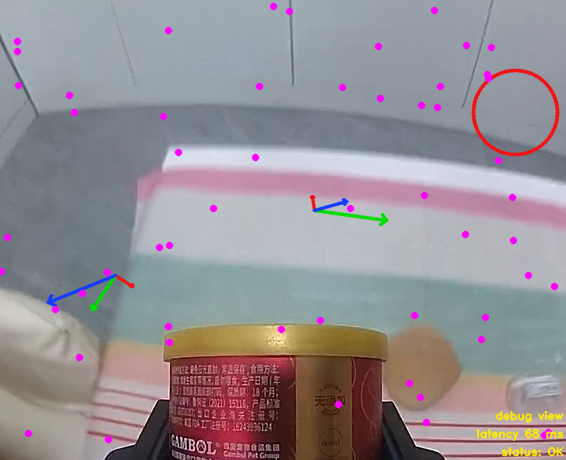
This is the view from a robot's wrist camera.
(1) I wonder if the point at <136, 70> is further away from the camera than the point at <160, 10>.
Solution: yes
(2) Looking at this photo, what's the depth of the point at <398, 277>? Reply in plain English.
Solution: The distance from the camera to the point at <398, 277> is 37 centimetres.
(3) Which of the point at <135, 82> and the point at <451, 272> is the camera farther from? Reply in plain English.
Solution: Ranking the point at <135, 82> and the point at <451, 272> by depth, the farther comes out as the point at <135, 82>.
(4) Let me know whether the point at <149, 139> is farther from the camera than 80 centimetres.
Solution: yes
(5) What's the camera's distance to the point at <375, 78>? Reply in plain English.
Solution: The point at <375, 78> has a depth from the camera of 109 centimetres.
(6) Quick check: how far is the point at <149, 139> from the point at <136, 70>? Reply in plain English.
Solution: A string stretched from the point at <149, 139> to the point at <136, 70> would measure 23 centimetres.
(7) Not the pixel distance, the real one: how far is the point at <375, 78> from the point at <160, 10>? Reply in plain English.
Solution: As the crow flies, the point at <375, 78> to the point at <160, 10> is 58 centimetres.
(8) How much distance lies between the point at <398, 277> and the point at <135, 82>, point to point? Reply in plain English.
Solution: The distance from the point at <398, 277> to the point at <135, 82> is 111 centimetres.
